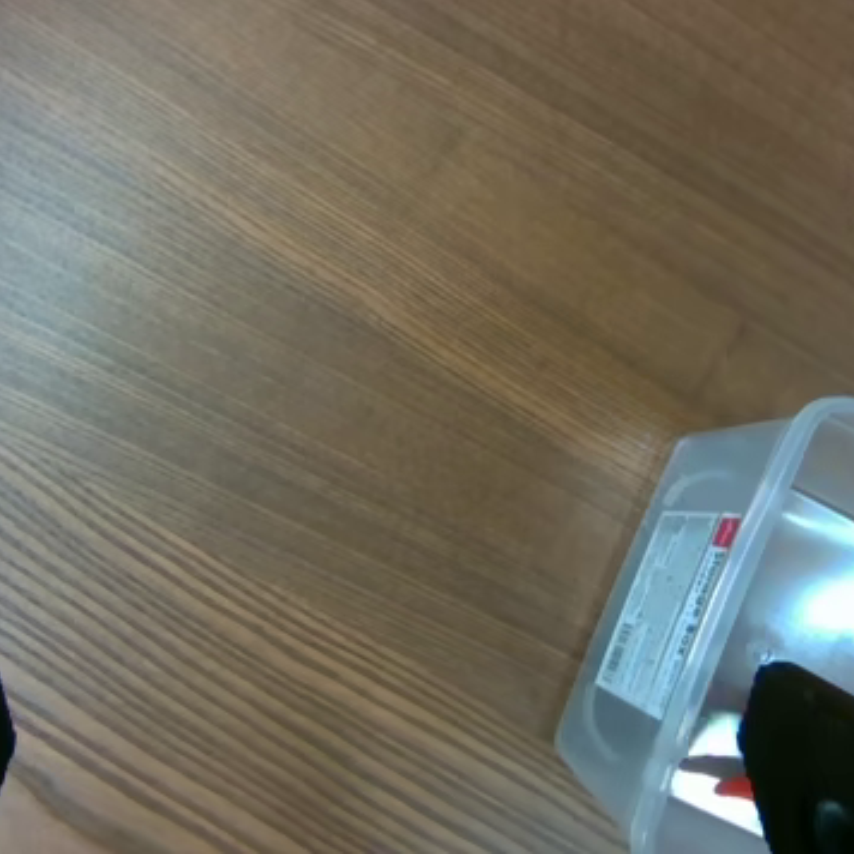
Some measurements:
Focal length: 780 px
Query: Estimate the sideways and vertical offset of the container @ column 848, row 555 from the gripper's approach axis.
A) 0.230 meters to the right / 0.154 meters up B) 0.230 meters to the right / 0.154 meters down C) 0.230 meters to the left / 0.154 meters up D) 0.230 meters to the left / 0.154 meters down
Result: B
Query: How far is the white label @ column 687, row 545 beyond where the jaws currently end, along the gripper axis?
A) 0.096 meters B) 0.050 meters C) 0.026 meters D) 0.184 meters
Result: D
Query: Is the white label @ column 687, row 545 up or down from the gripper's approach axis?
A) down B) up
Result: A
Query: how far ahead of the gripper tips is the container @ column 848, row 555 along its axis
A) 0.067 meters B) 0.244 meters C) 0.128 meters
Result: B
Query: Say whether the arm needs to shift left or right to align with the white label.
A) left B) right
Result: B
